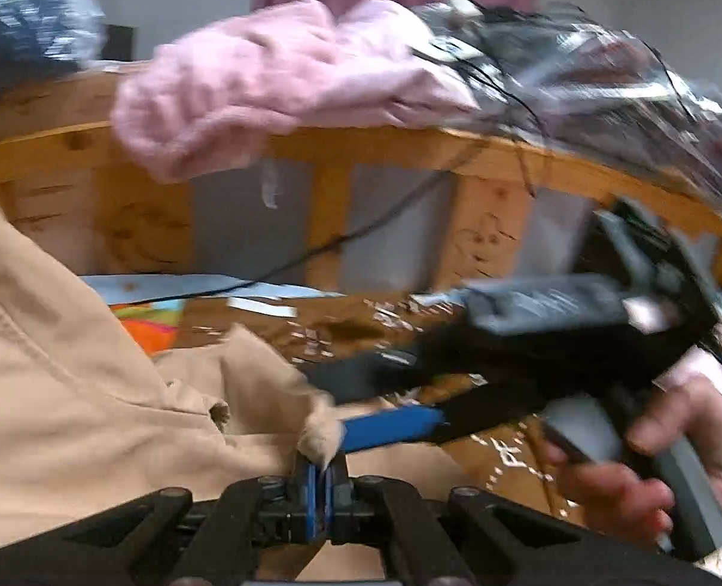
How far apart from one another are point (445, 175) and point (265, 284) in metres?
0.271

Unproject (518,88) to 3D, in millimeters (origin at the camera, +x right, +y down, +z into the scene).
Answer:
(204, -267, 505)

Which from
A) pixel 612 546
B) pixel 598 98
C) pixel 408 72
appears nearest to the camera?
pixel 612 546

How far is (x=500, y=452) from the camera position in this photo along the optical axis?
1.188 feet

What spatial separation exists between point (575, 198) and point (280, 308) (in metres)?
0.466

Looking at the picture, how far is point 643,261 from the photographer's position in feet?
0.597

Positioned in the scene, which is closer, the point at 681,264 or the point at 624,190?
the point at 681,264

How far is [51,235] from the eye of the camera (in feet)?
1.620

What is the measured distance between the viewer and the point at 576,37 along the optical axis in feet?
1.600

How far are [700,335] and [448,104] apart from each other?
38.5cm

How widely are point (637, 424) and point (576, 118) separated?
0.521m

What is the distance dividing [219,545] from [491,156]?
565 mm

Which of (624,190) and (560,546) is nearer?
(560,546)

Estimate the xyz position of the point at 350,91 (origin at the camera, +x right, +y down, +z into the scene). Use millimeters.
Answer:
(-8, -216, 441)

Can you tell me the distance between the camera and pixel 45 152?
0.416 metres

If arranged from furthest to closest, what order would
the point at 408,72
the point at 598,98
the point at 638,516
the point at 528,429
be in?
the point at 598,98 > the point at 408,72 > the point at 528,429 > the point at 638,516

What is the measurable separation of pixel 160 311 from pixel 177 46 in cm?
31.8

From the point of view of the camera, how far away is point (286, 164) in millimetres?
508

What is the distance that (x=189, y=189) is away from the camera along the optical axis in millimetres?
499

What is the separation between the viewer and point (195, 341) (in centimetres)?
41.9

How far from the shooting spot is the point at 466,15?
612 millimetres

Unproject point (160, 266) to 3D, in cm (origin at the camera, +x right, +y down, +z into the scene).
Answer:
(-25.7, -4.0, 53.4)
